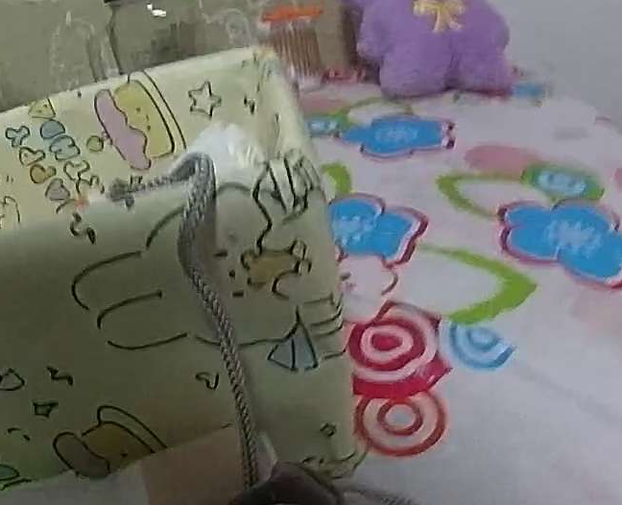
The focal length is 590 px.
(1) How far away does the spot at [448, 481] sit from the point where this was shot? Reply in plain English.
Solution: As far as I can tell, the spot at [448, 481] is 0.160 m from the camera.
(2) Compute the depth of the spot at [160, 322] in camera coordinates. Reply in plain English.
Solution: The distance between the lens and the spot at [160, 322] is 0.128 m.
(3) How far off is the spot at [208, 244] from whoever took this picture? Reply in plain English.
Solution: Along the camera's viewing axis, the spot at [208, 244] is 0.119 m out.
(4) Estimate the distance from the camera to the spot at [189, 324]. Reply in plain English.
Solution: The distance between the lens and the spot at [189, 324] is 0.130 m.
